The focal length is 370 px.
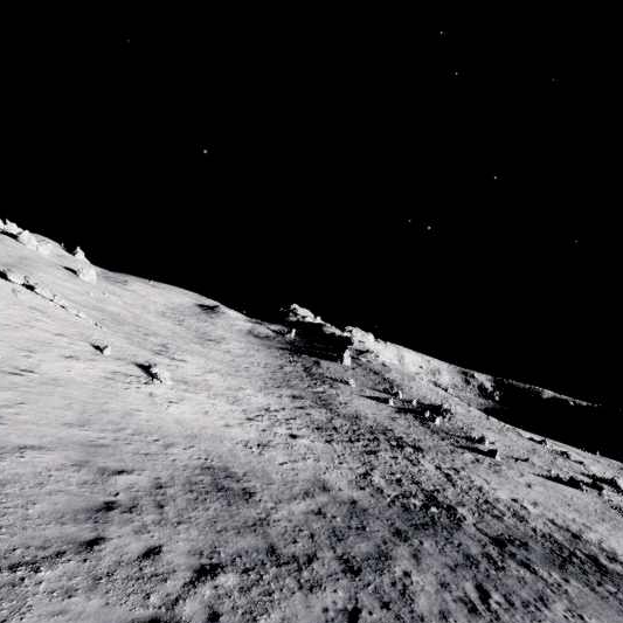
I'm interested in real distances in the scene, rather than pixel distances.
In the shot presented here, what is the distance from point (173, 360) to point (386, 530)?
84.2 feet

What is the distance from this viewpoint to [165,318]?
221 feet

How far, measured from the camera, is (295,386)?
51.2 metres

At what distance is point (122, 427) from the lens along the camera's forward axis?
572 inches

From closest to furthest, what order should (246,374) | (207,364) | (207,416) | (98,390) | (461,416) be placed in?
(98,390)
(207,416)
(207,364)
(246,374)
(461,416)

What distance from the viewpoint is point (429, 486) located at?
22.4 metres

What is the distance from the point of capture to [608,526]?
1014 inches

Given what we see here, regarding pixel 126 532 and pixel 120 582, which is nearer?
pixel 120 582

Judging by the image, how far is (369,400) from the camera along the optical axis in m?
56.8

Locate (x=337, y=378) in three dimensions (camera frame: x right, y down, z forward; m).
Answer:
(4.52, 11.91, 66.45)

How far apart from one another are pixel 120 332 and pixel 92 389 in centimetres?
1762

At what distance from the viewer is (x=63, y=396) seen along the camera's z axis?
14.8 metres

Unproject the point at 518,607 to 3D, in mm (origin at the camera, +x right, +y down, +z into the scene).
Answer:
(5577, 7998, 10332)

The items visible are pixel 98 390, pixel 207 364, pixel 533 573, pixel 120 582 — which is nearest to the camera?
pixel 120 582

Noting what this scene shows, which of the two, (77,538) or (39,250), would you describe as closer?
(77,538)

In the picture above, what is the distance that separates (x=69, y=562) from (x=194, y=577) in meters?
2.17

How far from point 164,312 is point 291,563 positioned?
69.6 metres

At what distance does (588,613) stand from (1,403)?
19015 mm

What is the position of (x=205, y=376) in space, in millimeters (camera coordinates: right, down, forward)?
(-9523, 5918, 33466)

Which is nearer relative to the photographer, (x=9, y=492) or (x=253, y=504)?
(x=9, y=492)

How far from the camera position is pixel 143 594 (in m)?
6.18

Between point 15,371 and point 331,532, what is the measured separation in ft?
44.8

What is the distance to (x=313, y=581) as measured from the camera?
27.7 feet
